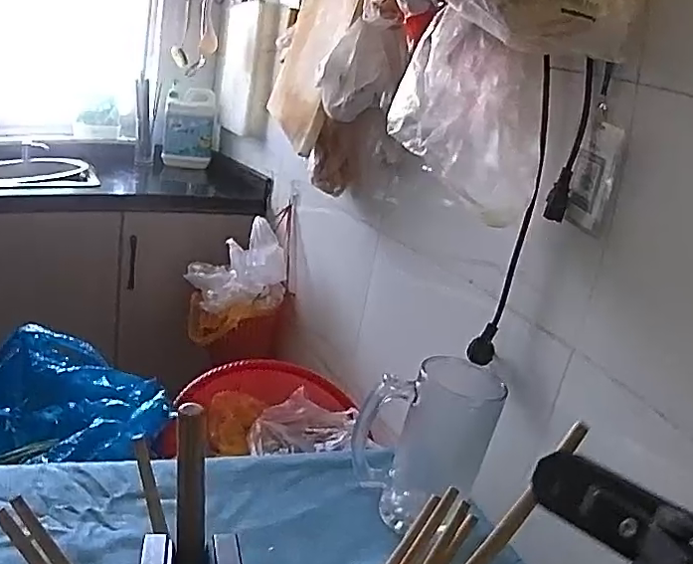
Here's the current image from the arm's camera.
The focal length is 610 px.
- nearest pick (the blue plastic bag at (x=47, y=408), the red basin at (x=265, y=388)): blue plastic bag
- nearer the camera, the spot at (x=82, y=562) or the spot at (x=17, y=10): spot at (x=82, y=562)
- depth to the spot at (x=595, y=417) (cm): 62.0
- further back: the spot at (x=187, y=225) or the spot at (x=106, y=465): spot at (x=187, y=225)
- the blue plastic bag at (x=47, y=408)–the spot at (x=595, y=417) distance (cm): 71.3
